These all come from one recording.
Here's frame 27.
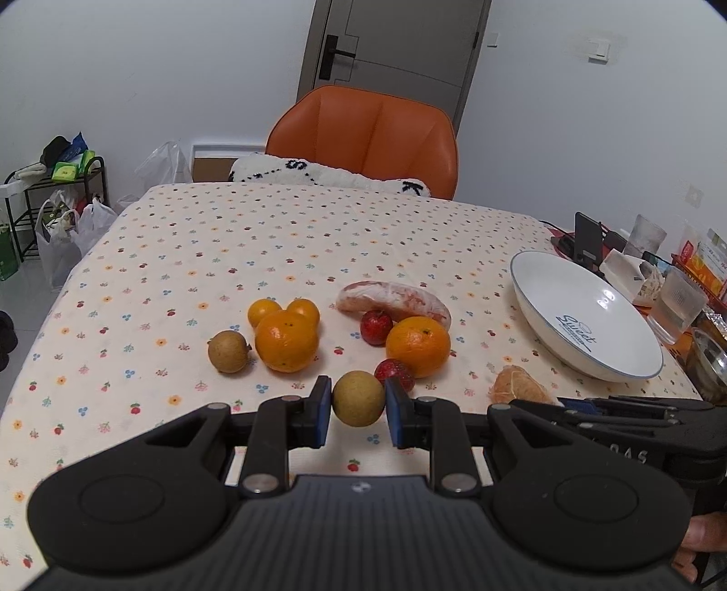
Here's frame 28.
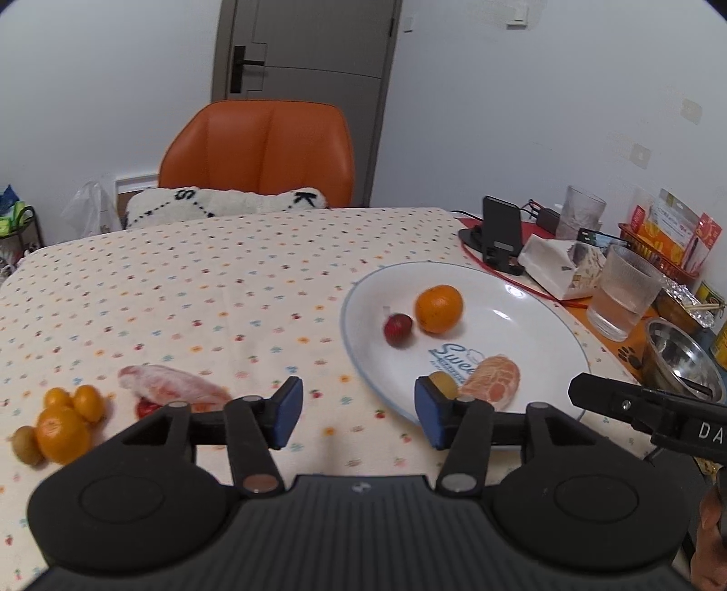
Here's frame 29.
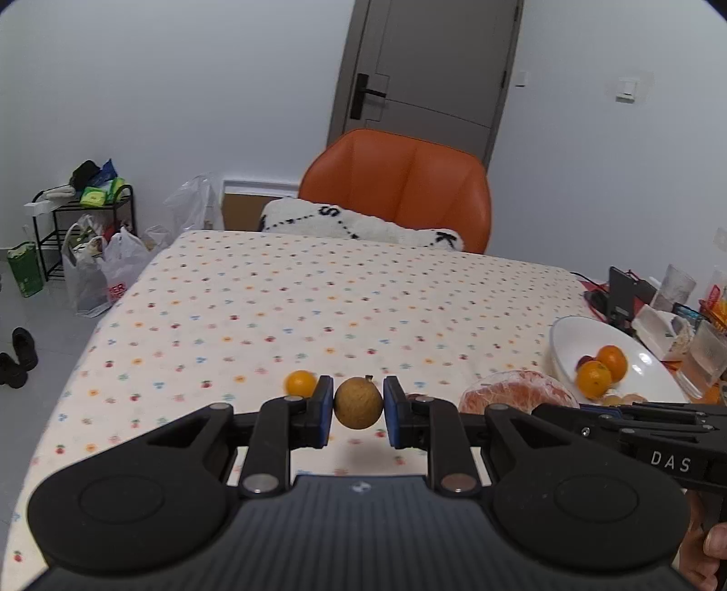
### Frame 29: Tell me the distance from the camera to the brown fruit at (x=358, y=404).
About 134 millimeters

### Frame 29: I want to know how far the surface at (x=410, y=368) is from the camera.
About 286 millimeters

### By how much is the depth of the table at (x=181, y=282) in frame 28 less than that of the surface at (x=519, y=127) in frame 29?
1085 millimeters

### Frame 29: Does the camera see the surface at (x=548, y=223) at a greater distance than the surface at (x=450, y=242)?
Yes

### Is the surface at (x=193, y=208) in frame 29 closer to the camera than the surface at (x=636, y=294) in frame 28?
No

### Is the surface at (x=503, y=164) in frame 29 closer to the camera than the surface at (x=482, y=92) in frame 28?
No

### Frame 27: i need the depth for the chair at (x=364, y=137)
About 797 millimeters

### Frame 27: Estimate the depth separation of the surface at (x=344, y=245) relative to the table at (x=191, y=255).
About 69 millimeters

